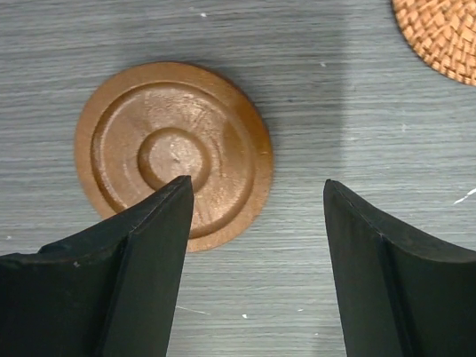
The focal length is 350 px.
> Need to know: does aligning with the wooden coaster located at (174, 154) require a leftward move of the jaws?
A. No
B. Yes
B. Yes
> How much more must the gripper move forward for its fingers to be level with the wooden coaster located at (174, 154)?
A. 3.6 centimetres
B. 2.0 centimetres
A. 3.6 centimetres
